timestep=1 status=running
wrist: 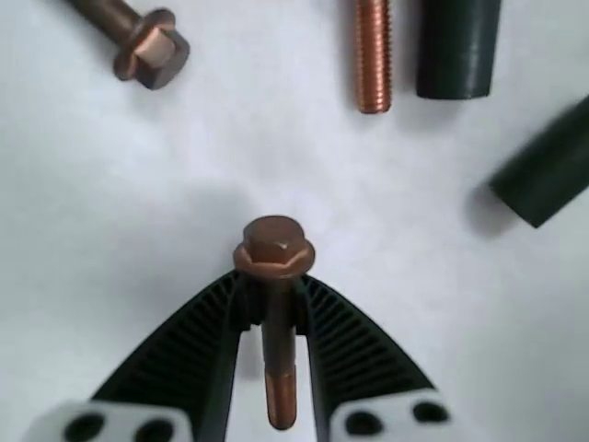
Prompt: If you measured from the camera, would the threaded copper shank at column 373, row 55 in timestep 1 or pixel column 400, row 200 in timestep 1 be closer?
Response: The threaded copper shank at column 373, row 55 in timestep 1.

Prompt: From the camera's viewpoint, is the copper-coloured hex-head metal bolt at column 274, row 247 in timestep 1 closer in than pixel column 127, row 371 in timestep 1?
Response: No.

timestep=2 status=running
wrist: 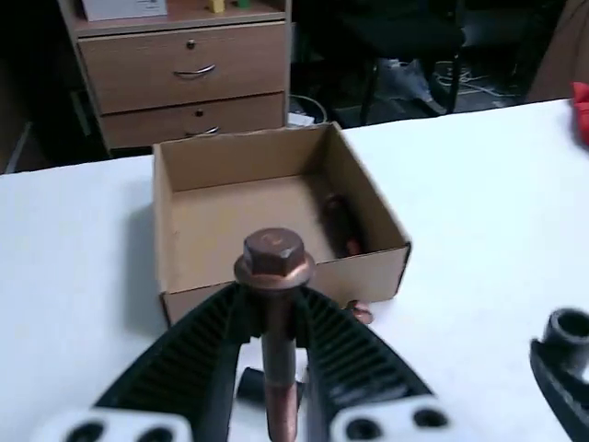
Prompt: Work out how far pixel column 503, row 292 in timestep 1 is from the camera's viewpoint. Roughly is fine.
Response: 141 millimeters.

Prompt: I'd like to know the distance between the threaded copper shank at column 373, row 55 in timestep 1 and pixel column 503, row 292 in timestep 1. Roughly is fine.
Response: 90 millimeters.

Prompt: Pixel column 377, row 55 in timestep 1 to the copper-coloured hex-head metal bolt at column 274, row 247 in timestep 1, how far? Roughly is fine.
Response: 57 millimeters.

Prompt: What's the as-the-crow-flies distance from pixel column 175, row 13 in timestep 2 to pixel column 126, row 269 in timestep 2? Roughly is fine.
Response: 978 millimeters.

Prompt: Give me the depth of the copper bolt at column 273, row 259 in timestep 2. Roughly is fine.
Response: 116 millimeters.

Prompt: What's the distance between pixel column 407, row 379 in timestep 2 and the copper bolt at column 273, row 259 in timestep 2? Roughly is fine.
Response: 47 millimeters.

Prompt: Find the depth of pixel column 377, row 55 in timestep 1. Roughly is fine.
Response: 108 millimeters.

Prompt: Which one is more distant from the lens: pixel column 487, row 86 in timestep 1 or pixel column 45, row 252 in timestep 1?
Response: Pixel column 45, row 252 in timestep 1.

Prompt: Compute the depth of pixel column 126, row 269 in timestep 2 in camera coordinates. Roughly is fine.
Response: 308 millimeters.

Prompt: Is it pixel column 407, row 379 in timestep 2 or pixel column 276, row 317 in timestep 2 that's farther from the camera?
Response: Pixel column 276, row 317 in timestep 2.

